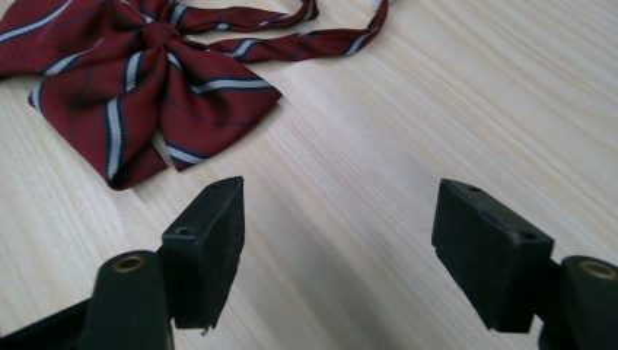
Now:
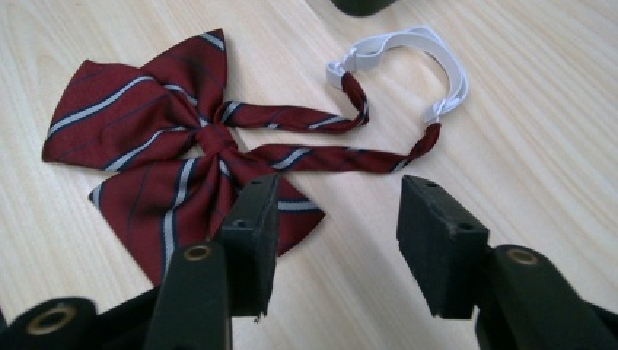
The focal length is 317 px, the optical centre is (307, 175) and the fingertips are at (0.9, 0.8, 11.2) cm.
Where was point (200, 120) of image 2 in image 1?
[145, 17]
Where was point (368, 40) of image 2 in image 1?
out of view
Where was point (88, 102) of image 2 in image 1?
[30, 19]
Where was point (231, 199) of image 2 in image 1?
[183, 88]
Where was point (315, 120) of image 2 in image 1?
[263, 18]
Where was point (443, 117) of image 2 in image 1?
[391, 4]
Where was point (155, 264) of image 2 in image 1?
[99, 154]
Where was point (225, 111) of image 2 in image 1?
[172, 14]
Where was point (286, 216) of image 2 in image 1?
[240, 95]
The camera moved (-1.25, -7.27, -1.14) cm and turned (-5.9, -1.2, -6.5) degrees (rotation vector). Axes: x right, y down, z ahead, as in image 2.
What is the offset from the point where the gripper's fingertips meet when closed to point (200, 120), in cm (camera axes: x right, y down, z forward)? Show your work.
Match in image 1: (145, 17)
Lens distortion: small
With the camera's turn undone = (145, 17) rotated by (5.9, 1.2, 6.5) degrees = (165, -43)
Parallax in y = -43 - 120 = -163 px
Pixels from centre = -43 - 175 = -218 px
Depth = (focal length * move down - pixels from centre * move ahead) / parallax = (317 * (-7.27) - (-218) * (-1.14)) / (-163) = (-2304.59 - 248.52) / (-163) = -2553.11 / (-163) = 15.7 cm
Right of the camera = (x - centre x) * depth / focal length = (200 - 307) * 15.7 / 317 = -5.3 cm
Down from the camera = (y - centre y) * depth / focal length = (120 - 175) * 15.7 / 317 = -2.7 cm
Offset = (right, down, depth) - fingertips = (-5.3, -2.7, 15.7) - (0.9, 0.8, 11.2) = (-6.2, -3.5, 4.5) cm
Between the fingers? no
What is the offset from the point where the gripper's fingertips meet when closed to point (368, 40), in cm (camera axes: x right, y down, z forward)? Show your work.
Match in image 1: out of view, so can't triangulate
Depth by eye ~ 17.5 cm
Right of the camera = (x - centre x) * depth / focal length = (368 - 307) * 17.5 / 317 = 3.4 cm
Down from the camera = (y - centre y) * depth / focal length = (40 - 175) * 17.5 / 317 = -7.5 cm
Offset = (right, down, depth) - fingertips = (3.4, -7.5, 17.5) - (0.9, 0.8, 11.2) = (2.5, -8.3, 6.3) cm
Between the fingers? no
